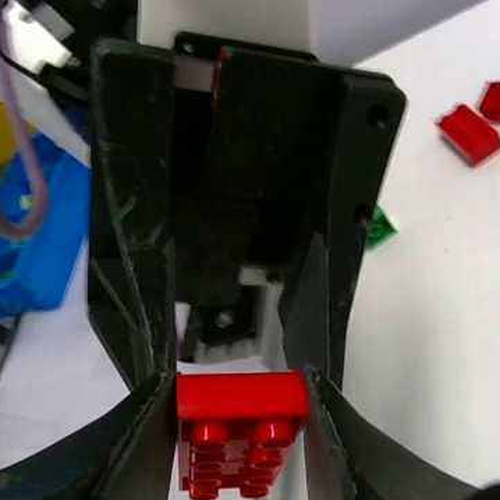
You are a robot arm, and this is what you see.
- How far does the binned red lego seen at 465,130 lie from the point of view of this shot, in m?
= 0.496
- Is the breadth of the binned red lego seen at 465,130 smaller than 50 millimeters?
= yes
